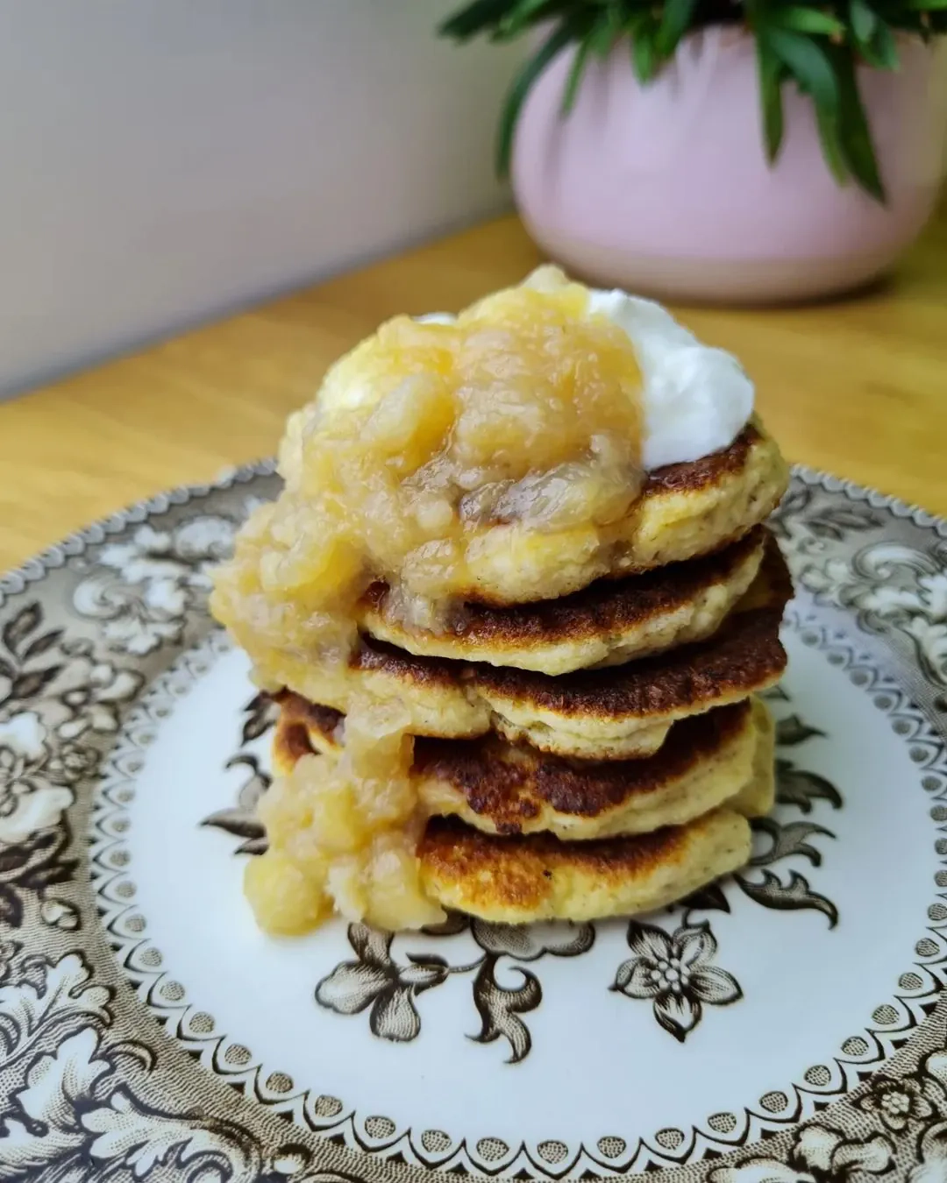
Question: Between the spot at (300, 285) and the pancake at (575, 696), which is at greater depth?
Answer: The spot at (300, 285)

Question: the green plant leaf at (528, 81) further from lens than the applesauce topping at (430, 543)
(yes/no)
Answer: Yes

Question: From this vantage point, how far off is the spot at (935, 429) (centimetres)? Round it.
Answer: 41 centimetres

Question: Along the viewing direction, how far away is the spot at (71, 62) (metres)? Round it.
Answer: 0.41 metres

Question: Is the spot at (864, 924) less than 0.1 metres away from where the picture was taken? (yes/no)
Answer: No

